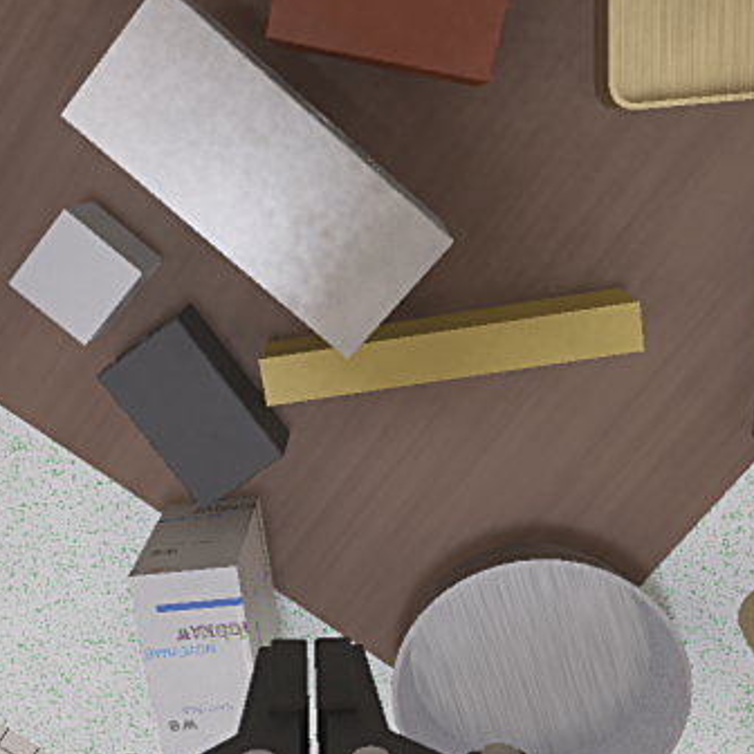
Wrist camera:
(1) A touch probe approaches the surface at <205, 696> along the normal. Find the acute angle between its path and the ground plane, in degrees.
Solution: About 90°.
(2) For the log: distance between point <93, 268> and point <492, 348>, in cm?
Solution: About 13 cm.
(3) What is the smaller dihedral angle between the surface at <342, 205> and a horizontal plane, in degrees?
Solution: About 0°.
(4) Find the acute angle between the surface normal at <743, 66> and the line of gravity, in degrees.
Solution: About 0°.
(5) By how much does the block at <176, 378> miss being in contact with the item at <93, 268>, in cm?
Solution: About 1 cm.
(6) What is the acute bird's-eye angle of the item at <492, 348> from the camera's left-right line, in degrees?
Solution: About 9°.
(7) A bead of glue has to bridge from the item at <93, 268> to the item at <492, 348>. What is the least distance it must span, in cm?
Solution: About 4 cm.
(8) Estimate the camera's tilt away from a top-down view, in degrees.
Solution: About 15°.
